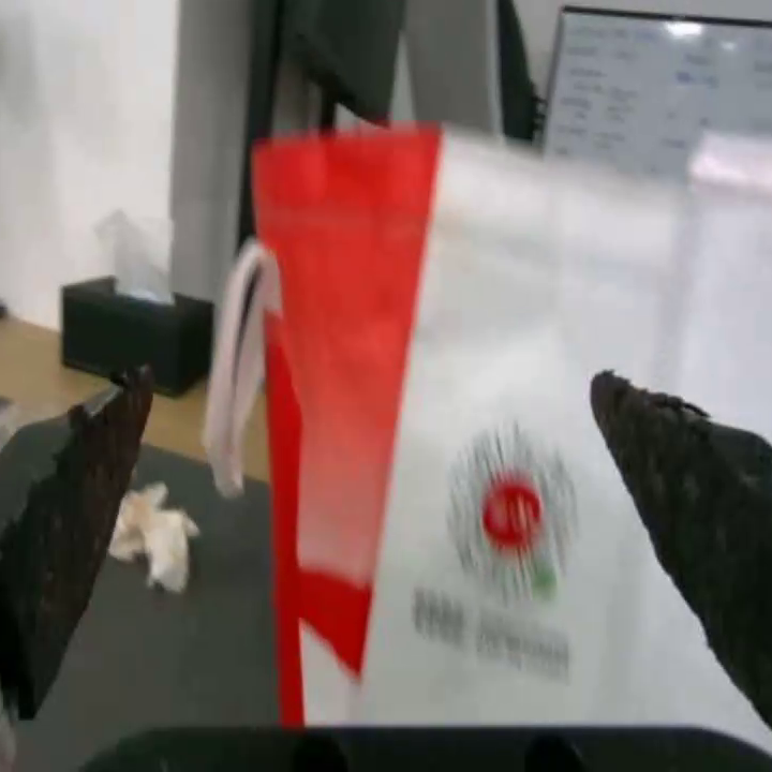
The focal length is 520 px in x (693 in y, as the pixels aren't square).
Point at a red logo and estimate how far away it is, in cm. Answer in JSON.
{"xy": [513, 514], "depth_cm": 19.0}
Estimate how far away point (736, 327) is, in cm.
17.3
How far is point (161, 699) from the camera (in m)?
0.358
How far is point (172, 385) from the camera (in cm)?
78.2
